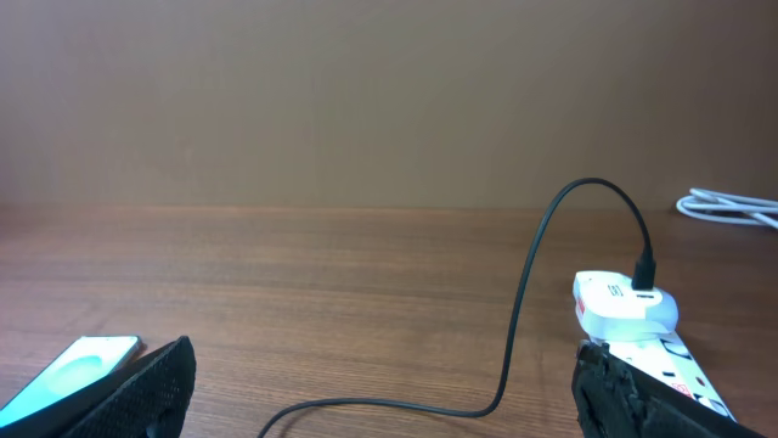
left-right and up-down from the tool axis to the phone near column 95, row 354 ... 27.1 cm to the left / 19.5 cm down.
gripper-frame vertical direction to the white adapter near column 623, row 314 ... Down.
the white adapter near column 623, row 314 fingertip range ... 28.2 cm.
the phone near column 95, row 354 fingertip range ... 39.1 cm.
